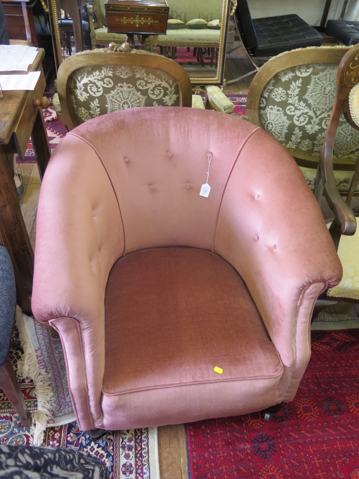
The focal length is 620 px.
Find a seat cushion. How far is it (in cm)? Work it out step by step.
Position in the image: (182, 341)
Edges: (131, 253), (225, 414)
Span in pixels = sqrt((225 - 131)^2 + (414 - 253)^2) = 186 px
Actual span ≈ 56.1 cm
Distance = focal length * actual span / span in pixels = 620 * 56.1 / 186 = 187.0 cm
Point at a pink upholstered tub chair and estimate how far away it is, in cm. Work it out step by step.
Position in the image: (178, 267)
Edges: (159, 109), (195, 420)
Span in pixels = sqrt((195 - 159)^2 + (420 - 109)^2) = 313 px
Actual span ≈ 95.6 cm
Distance = focal length * actual span / span in pixels = 620 * 95.6 / 313 = 189.4 cm
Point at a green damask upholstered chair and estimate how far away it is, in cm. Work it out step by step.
Position in the image: (125, 84)
Edges: (57, 84), (219, 89)
Span in pixels = sqrt((219 - 57)^2 + (89 - 84)^2) = 162 px
Actual span ≈ 56.9 cm
Distance = focal length * actual span / span in pixels = 620 * 56.9 / 162 = 217.8 cm
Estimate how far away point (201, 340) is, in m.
1.878
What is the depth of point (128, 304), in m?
1.946
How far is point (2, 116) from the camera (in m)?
1.901
